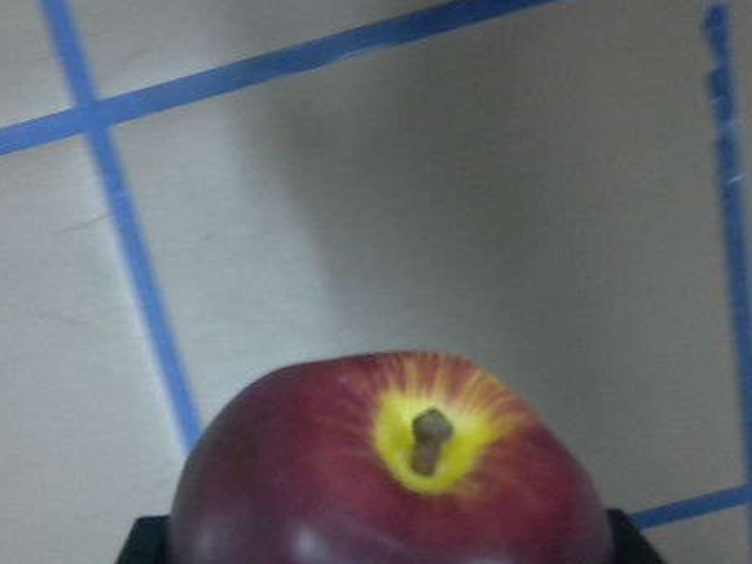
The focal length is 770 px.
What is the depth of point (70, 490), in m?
0.350
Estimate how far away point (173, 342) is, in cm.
32.9
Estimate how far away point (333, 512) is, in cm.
12.4
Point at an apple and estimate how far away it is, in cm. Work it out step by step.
Position in the image: (375, 503)
Edges: (168, 524), (590, 486)
Size in pixels = sqrt((590 - 168)^2 + (524 - 486)^2) = 424 px
Physical size ≈ 7.6 cm
Depth = focal length * physical size / size in pixels = 770 * 7.6 / 424 = 13.8 cm
